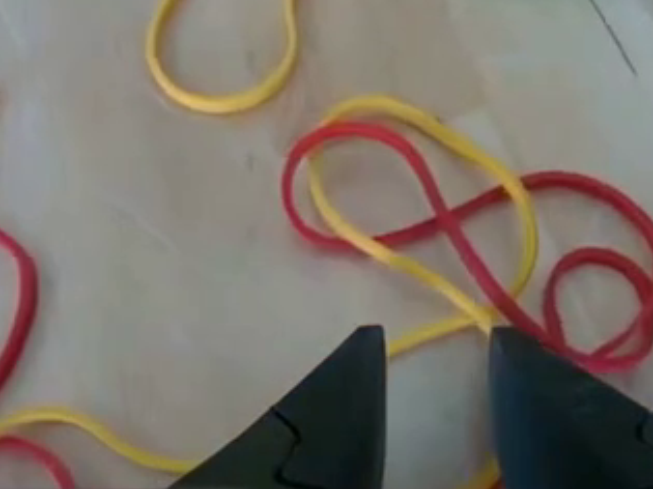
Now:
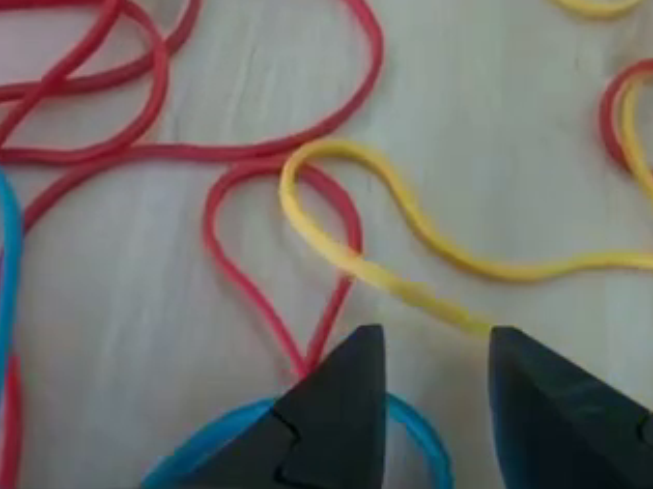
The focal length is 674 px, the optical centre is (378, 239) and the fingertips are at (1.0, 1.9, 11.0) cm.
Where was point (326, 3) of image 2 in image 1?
out of view
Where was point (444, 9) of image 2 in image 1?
[88, 185]
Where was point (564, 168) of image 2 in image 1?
[271, 276]
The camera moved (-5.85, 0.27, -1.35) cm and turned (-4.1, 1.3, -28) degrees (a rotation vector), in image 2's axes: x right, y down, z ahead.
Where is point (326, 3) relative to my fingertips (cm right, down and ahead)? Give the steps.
In image 1: out of view, so can't triangulate
Estimated depth ≈ 13.3 cm
Right of the camera = (x − centre x) × depth / focal length = (326 − 378) × 13.3 / 674 = -1.0 cm
Down from the camera = (y − centre y) × depth / focal length = (3 − 239) × 13.3 / 674 = -4.7 cm
From the fingertips = (right, down, depth) − fingertips = (-1.0, -4.7, 13.3) − (1.0, 1.9, 11.0) = (-2.0, -6.6, 2.3) cm
Is that point where the fingertips would close? no
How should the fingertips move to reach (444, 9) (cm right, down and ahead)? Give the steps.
In image 1: (88, 185)
Lens distortion: small
Without the rotation = (88, 185) rotated by (4.1, -1.3, 28) degrees = (138, 0)
Parallax in x = 138 − 444 = -306 px
Pixels from centre = 138 − 378 = -240 px
Depth = (focal length × move right − pixels from centre × move ahead) / parallax = (674 × (-5.85) − (-240) × (-1.35)) / (-306) = (-3942.9 − 324) / (-306) = -4266.9 / (-306) = 13.9 cm
Right of the camera = (x − centre x) × depth / focal length = (444 − 378) × 13.9 / 674 = 1.4 cm
Down from the camera = (y − centre y) × depth / focal length = (9 − 239) × 13.9 / 674 = -4.7 cm
From the fingertips = (right, down, depth) − fingertips = (1.4, -4.7, 13.9) − (1.0, 1.9, 11.0) = (0.4, -6.6, 2.9) cm
Is that point where the fingertips would close? no
